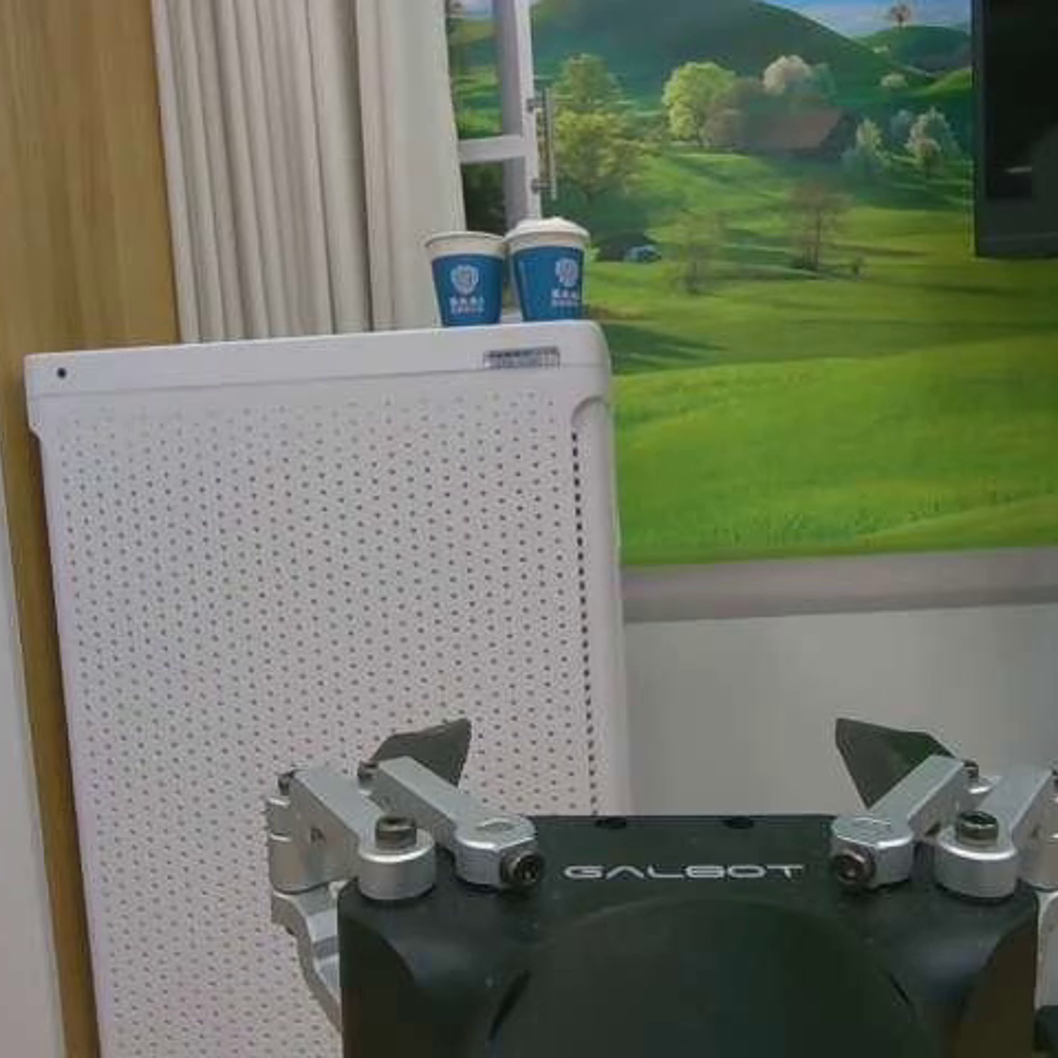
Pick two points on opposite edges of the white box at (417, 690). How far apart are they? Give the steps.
Physical size ≈ 54.8 cm
Endpoints: (70, 713), (622, 677)
Apparent size = √((622 - 70)² + (713 - 677)²) = 553 px
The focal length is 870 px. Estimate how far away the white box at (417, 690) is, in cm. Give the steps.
Depth = focal length · physical size / apparent size = 870 · 54.8 / 553 = 86.2 cm
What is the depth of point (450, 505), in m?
0.816
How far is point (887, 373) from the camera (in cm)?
125.2
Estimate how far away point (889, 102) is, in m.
1.218
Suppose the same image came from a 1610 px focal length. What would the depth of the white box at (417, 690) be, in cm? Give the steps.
Depth = focal length · physical size / apparent size = 1610 · 54.8 / 553 = 159.5 cm
